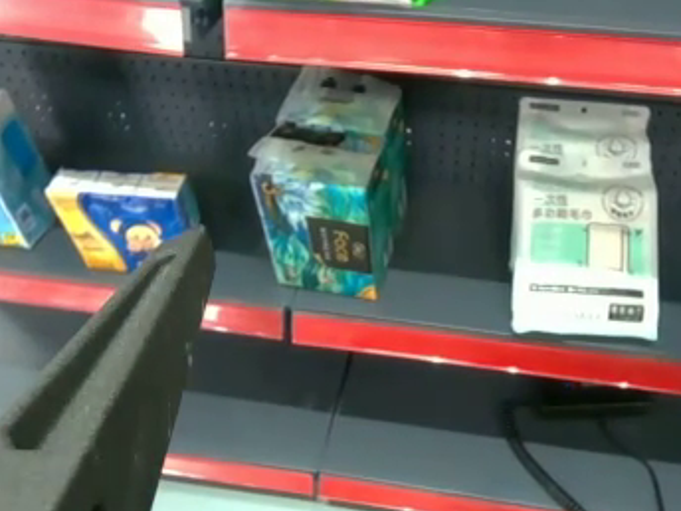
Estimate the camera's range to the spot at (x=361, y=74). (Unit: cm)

It's roughly 84.3 cm from the lens.

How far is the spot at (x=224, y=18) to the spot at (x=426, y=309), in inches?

Estimated: 16.3 in.

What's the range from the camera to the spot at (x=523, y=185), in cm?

The camera is 78.2 cm from the spot at (x=523, y=185).

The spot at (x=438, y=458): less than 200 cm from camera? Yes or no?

Yes

